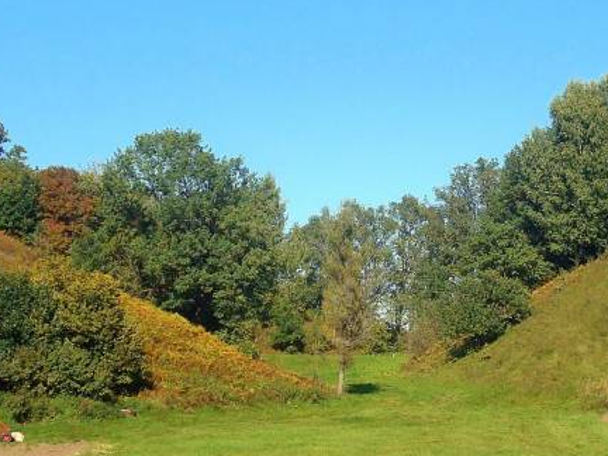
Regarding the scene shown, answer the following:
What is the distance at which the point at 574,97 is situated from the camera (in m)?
58.8

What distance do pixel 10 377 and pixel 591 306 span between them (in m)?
27.6

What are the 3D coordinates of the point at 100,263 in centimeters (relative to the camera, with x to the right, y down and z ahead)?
(-1055, 187, 5139)

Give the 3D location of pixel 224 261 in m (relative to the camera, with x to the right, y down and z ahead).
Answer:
(-4.09, 1.72, 50.51)

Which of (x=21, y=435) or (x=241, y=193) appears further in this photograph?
(x=241, y=193)

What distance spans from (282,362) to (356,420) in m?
26.6

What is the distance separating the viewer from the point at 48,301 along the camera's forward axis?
29.6 m

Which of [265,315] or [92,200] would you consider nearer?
[265,315]

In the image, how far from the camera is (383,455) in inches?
808

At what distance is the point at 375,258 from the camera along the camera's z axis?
126ft

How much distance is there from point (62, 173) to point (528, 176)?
37.1 metres

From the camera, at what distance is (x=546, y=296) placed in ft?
167

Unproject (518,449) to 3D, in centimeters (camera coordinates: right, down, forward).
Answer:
(490, 508, 2141)

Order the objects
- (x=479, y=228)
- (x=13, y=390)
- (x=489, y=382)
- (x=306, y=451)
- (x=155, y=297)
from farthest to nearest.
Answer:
(x=479, y=228)
(x=155, y=297)
(x=489, y=382)
(x=13, y=390)
(x=306, y=451)

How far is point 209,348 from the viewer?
3717cm

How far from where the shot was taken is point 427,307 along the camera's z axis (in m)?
58.5

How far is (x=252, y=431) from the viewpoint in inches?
988

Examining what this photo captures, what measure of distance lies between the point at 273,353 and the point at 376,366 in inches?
295

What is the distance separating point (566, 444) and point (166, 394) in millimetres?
13966

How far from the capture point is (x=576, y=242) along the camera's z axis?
56985mm

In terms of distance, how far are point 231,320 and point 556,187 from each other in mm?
21726

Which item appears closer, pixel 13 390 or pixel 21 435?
pixel 21 435

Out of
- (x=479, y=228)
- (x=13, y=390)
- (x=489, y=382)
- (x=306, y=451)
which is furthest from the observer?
(x=479, y=228)
